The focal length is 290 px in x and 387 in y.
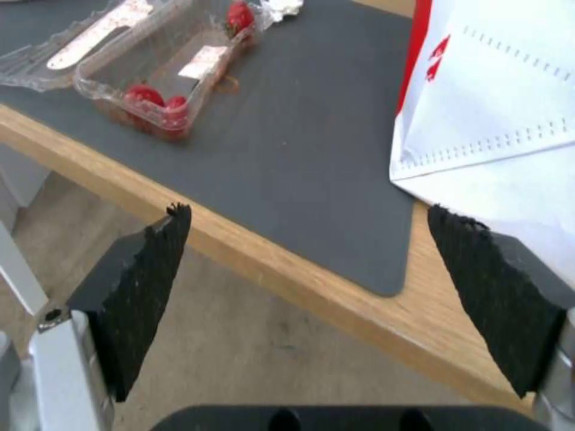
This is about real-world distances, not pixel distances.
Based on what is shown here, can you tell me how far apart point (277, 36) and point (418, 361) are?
0.324m

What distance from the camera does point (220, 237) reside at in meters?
0.203

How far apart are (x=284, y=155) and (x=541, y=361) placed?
0.667 feet

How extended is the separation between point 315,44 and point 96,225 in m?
1.086

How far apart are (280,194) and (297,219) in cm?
2.3

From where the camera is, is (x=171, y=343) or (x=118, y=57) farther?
(x=171, y=343)

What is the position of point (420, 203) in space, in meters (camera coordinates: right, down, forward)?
(0.111, -0.008, 0.241)

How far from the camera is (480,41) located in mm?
170

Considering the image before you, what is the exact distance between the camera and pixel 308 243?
0.207 metres

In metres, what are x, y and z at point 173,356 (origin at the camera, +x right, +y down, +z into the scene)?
(-0.357, 0.328, 0.901)

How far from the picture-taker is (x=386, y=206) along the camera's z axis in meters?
0.234

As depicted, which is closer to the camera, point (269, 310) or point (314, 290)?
point (314, 290)

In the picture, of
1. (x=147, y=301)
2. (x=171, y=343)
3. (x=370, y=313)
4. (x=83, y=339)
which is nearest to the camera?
(x=83, y=339)

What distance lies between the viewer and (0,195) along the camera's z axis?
97.8cm

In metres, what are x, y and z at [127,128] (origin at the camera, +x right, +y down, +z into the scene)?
(-0.139, -0.058, 0.250)

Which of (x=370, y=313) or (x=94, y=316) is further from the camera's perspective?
(x=370, y=313)

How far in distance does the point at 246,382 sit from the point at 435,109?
2.770ft

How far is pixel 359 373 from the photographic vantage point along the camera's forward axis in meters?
0.940

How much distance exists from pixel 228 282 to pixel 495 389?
951 millimetres

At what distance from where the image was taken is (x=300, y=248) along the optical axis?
0.203m

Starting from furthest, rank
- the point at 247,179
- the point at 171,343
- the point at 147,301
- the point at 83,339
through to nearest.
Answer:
the point at 171,343
the point at 247,179
the point at 147,301
the point at 83,339

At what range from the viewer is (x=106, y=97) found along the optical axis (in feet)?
0.737

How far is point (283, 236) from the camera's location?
0.681 feet
